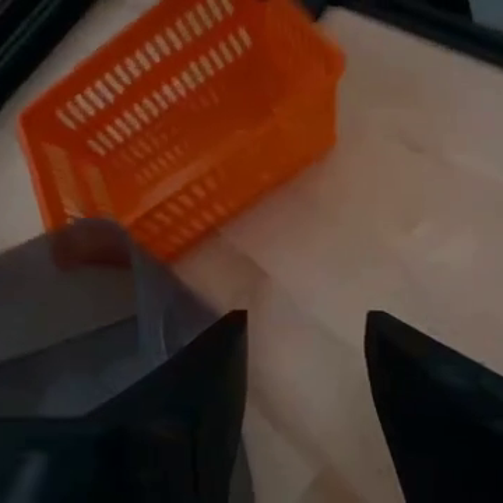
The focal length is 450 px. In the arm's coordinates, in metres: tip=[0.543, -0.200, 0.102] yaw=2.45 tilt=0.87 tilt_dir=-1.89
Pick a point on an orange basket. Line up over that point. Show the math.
Orange basket: pixel (189, 119)
Spot straight below the gripper: (386, 389)
Offset right in the image ~ -0.098 m
Offset up in the image ~ 0.160 m
Image right, in the arm's axes = (cos(yaw), sin(yaw)) = (cos(2.45), sin(2.45)) = (-0.770, 0.638)
Image up, in the arm's axes = (-sin(yaw), cos(yaw)) = (-0.638, -0.770)
Move = offset right * image right + offset up * image up = -0.098 * (-0.770, 0.638) + 0.160 * (-0.638, -0.770) = (-0.027, -0.186) m
New position = tip + move = (0.543, -0.200) + (-0.027, -0.186) = (0.516, -0.386) m
Distance to move = sqrt((-0.027)**2 + (-0.186)**2) = 0.188 m
Lined up before moving (within 0.02 m)? 0.188 >= 0.02, so no
